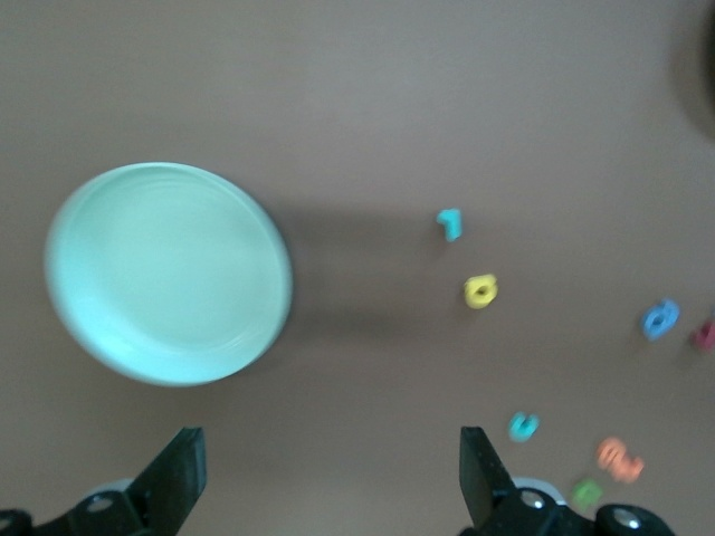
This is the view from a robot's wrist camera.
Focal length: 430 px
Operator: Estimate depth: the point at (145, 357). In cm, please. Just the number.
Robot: 39.8
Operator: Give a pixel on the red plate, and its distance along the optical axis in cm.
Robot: no red plate in view
